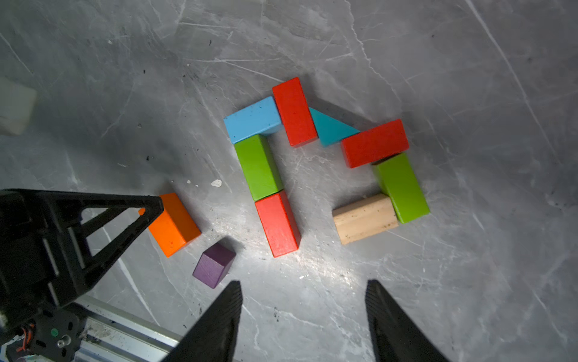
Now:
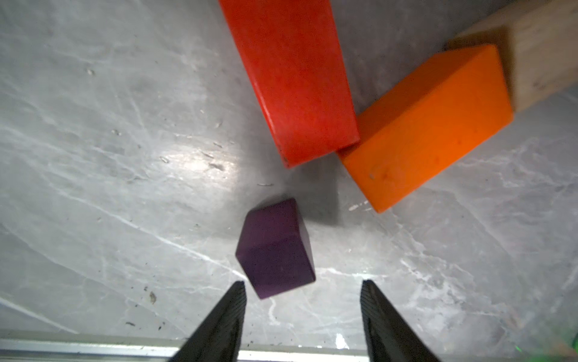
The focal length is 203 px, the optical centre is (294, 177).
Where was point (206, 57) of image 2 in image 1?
[246, 209]
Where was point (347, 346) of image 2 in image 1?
out of view
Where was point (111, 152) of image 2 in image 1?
[206, 236]
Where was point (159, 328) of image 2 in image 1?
hidden
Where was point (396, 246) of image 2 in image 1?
[326, 306]
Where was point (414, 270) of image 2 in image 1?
[339, 326]
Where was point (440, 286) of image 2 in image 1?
[359, 344]
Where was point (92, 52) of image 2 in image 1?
[212, 204]
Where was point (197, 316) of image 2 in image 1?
hidden
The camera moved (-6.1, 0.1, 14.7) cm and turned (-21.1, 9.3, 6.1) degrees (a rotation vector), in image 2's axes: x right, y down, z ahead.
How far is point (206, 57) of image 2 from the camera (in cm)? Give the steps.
Same point in image 1: (246, 209)
Lens distortion: small, but non-square pixels can throw off triangulation
Estimated depth ≈ 8.4 cm
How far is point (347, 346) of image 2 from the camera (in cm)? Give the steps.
Same point in image 1: out of view, so can't triangulate
Estimated depth ≈ 16.8 cm
